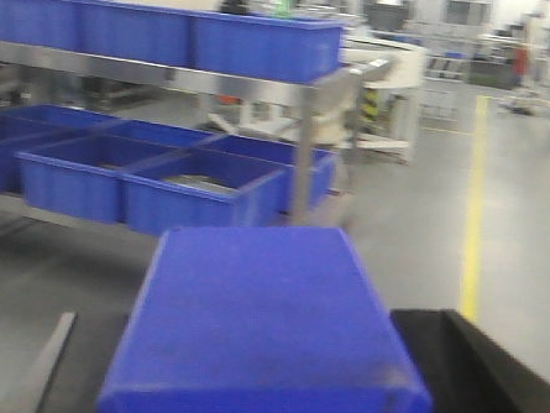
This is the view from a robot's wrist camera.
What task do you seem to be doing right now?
Handling a blue box-shaped object
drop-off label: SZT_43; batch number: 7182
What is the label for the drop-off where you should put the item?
SZT_43
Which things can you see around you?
Blue bins, metal shelving, floor, yellow line, machinery
At what distance from the camera does the blue block near (260, 355) appear? Answer in m.
Roughly 0.09 m.
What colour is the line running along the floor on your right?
The line on the floor is yellow.
